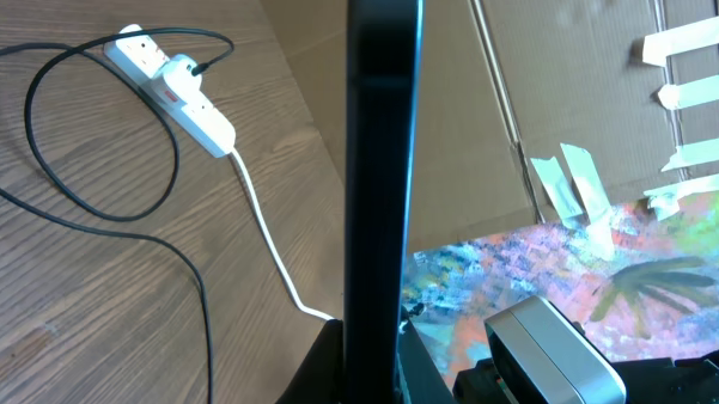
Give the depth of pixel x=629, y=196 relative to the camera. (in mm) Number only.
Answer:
928
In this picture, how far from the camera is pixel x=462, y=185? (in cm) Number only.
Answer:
99
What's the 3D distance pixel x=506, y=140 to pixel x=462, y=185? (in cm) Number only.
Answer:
15
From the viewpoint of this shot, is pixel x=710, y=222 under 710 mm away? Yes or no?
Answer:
No
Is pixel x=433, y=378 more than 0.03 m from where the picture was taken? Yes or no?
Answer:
Yes
